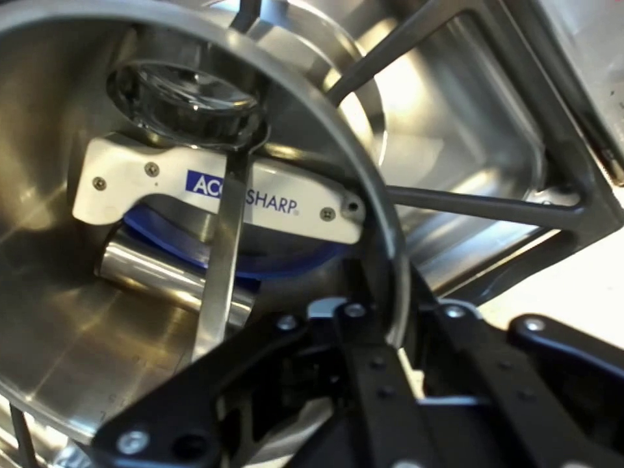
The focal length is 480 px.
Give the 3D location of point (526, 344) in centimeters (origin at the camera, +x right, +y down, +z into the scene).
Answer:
(5.1, 2.6, 11.8)

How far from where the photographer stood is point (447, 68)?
0.886 ft

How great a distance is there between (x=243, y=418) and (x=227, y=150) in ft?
0.343

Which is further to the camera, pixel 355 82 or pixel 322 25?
pixel 322 25

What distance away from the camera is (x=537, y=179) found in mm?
276

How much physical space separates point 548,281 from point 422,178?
102mm

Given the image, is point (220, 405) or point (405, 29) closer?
point (220, 405)

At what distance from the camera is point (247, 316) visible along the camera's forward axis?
196 mm

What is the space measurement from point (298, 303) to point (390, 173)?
0.137 meters

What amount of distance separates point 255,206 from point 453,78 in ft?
0.514

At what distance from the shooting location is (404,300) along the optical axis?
140 mm

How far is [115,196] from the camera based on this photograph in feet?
0.605

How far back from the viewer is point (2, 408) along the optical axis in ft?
1.209

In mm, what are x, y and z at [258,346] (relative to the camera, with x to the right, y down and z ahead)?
(-12, 26, 108)

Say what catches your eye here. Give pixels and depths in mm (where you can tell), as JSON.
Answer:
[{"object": "metal cup", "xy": [184, 107], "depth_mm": 170}, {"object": "white sharpener", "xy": [289, 204], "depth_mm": 178}, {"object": "steel cylinder", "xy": [145, 266]}]

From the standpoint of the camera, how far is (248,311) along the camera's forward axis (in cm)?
19.6

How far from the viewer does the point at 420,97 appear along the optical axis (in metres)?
0.286
